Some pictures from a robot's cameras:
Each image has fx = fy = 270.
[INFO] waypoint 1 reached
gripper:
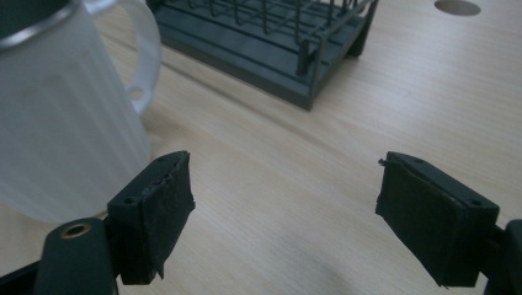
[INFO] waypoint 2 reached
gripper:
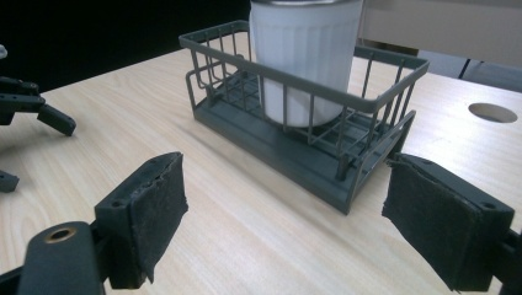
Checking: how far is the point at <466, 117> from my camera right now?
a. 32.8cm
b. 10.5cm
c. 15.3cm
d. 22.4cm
a
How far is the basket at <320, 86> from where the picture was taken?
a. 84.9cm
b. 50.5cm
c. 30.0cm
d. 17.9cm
d
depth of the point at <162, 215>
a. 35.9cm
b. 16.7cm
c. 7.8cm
c
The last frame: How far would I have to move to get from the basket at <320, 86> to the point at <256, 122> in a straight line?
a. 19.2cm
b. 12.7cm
b
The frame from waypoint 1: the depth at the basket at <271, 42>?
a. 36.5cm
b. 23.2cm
b
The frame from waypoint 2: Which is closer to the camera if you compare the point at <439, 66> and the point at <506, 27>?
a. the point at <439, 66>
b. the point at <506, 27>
b
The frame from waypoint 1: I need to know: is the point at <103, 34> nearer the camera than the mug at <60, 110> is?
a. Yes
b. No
b
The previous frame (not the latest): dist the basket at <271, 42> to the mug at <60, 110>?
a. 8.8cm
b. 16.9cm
b
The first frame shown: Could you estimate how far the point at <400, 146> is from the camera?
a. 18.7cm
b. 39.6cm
a
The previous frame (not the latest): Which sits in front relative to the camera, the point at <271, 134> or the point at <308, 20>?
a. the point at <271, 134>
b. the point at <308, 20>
a
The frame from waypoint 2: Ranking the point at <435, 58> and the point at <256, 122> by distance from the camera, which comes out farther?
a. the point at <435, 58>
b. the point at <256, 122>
a
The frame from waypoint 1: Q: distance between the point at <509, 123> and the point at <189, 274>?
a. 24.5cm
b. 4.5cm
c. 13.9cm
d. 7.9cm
a
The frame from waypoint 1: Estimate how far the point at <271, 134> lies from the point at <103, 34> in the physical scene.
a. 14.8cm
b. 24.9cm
b
